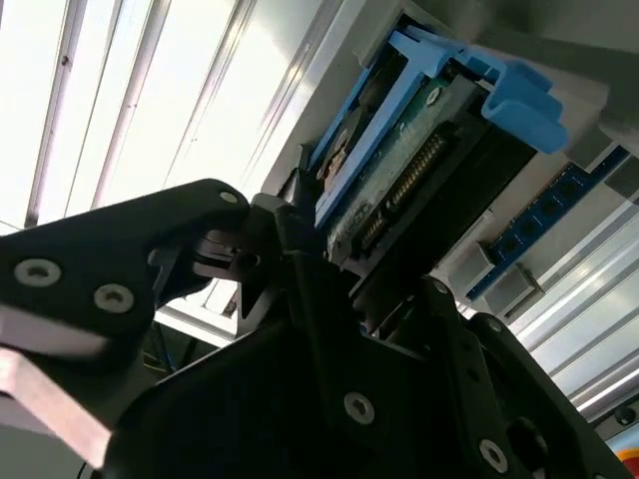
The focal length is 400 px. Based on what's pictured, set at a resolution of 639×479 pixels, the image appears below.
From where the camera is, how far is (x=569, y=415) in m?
0.090

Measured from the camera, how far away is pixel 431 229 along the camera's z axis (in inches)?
3.81

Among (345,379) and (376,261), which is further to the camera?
(376,261)

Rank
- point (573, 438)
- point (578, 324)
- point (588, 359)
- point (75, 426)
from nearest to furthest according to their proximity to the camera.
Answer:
point (75, 426) < point (573, 438) < point (578, 324) < point (588, 359)

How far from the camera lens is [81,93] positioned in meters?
0.240

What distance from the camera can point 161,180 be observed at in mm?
269

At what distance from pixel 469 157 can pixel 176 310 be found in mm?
298

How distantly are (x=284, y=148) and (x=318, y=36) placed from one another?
66 millimetres

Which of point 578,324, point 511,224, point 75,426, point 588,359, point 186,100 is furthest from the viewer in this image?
point 588,359

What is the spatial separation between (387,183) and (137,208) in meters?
0.061

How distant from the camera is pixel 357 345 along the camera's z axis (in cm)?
7.7

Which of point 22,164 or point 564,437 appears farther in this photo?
point 22,164

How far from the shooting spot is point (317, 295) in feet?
0.279

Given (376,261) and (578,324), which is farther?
(578,324)

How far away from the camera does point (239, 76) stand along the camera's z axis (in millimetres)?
231

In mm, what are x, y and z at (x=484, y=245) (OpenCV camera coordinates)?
(116, 6, 274)

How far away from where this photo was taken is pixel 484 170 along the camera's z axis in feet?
0.291

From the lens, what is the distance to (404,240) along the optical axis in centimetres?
9.9

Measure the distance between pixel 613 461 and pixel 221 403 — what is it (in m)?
0.082

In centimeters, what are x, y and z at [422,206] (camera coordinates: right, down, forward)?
(2.5, -0.8, 9.4)

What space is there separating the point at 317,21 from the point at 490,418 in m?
0.209

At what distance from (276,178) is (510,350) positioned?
18.0 cm

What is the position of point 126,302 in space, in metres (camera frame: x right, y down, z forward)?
(-0.032, 0.011, 0.066)
